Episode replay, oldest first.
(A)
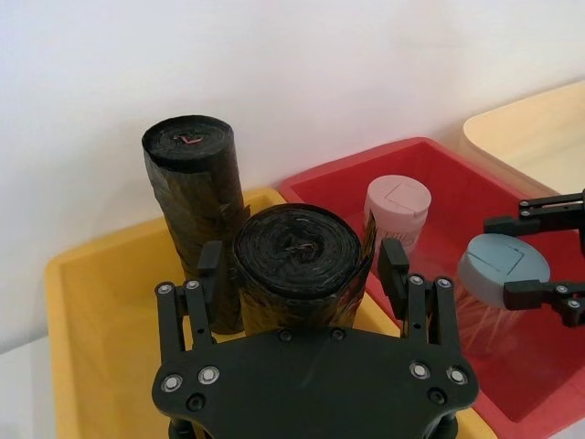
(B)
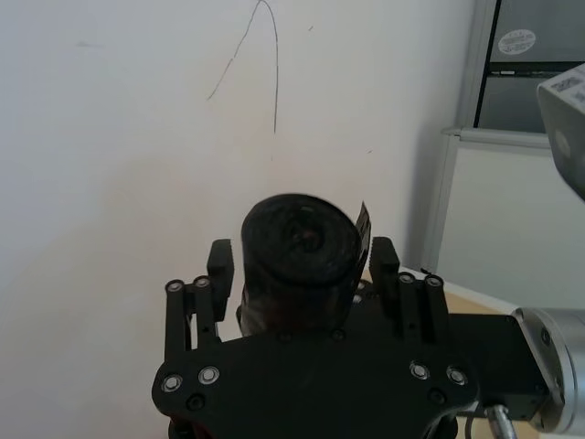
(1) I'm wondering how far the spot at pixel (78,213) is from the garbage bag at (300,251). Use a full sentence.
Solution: The Euclidean distance from the garbage bag at (300,251) to the spot at pixel (78,213) measures 17 centimetres.
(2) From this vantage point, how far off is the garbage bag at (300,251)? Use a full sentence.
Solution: The garbage bag at (300,251) appears at a camera distance of 14 centimetres.
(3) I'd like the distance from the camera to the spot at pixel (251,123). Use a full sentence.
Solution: The camera depth at the spot at pixel (251,123) is 35 centimetres.
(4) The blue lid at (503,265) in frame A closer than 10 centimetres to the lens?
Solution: No
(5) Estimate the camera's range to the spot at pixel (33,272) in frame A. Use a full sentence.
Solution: The camera depth at the spot at pixel (33,272) in frame A is 26 centimetres.
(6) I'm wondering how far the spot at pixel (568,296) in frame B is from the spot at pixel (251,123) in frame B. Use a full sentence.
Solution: The distance from the spot at pixel (251,123) in frame B to the spot at pixel (568,296) in frame B is 89 centimetres.
